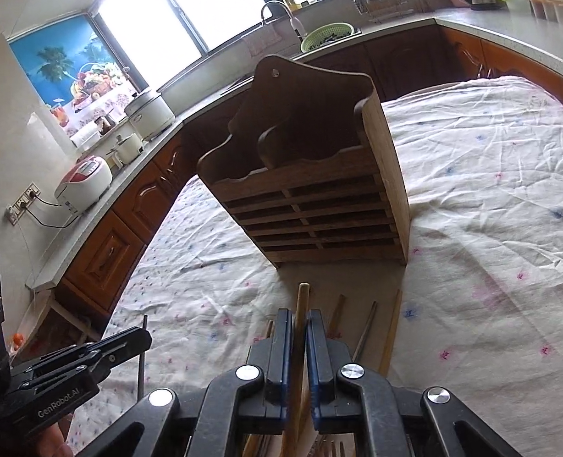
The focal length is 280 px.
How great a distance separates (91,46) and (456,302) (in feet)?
8.929

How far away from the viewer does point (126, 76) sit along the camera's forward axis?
1.928 meters

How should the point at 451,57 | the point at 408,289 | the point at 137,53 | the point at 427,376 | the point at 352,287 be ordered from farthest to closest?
1. the point at 137,53
2. the point at 451,57
3. the point at 352,287
4. the point at 408,289
5. the point at 427,376

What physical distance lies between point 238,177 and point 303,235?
0.078m

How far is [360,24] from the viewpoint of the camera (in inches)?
50.12

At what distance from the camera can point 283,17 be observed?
1.405 metres

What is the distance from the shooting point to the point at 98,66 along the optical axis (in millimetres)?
1654

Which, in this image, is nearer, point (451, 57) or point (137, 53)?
point (451, 57)

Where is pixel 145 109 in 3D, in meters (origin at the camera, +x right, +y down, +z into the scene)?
(-0.849, -0.746, 1.504)

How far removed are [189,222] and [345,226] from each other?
35.3cm

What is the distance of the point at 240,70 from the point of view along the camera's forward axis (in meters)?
1.734

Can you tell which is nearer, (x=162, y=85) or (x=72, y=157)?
(x=72, y=157)

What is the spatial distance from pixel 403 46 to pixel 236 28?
51.53 inches

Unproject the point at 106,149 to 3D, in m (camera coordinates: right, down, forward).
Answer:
(-1.162, -0.536, 1.565)

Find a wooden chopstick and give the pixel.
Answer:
(301,301)

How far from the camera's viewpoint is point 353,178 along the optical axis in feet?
0.590

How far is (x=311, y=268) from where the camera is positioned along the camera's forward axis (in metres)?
0.271

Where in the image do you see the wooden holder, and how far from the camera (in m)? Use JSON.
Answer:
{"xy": [312, 186], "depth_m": 0.199}

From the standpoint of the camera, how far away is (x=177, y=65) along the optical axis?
194.3 cm
